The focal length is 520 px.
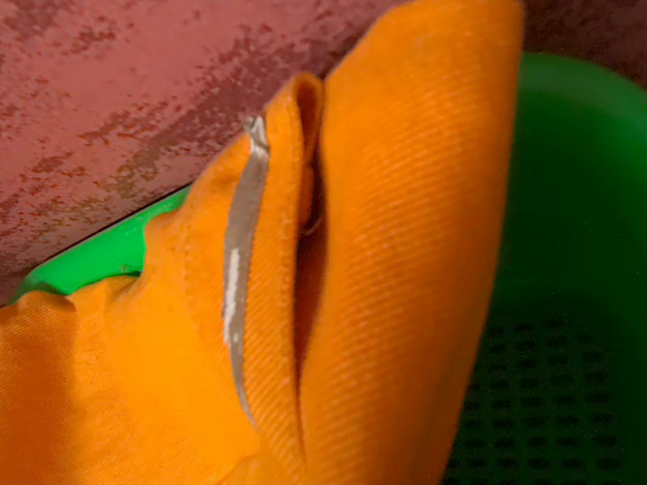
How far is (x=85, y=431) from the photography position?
0.261m

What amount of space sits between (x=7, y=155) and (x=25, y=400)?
13.6 cm

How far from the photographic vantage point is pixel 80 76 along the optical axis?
146mm

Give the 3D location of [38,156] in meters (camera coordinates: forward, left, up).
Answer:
(0.185, 0.097, 0.027)

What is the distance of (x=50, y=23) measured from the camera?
128 millimetres

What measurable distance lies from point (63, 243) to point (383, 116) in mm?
220

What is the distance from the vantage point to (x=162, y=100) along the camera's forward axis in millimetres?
155

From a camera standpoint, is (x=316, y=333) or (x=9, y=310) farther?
(x=9, y=310)

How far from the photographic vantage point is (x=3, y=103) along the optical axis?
157 millimetres

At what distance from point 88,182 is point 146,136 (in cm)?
4.4

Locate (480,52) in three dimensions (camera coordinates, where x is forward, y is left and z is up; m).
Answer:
(0.084, -0.026, 0.029)

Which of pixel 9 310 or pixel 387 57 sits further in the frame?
pixel 9 310

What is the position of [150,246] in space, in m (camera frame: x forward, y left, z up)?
(0.208, 0.067, -0.002)

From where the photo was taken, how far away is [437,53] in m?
0.085

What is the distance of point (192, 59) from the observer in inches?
5.48

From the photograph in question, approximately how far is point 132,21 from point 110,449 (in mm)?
195

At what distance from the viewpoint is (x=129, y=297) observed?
0.765 ft

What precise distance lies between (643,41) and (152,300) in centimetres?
18.5

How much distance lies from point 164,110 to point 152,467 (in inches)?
5.98

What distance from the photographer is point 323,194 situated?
9.2 cm
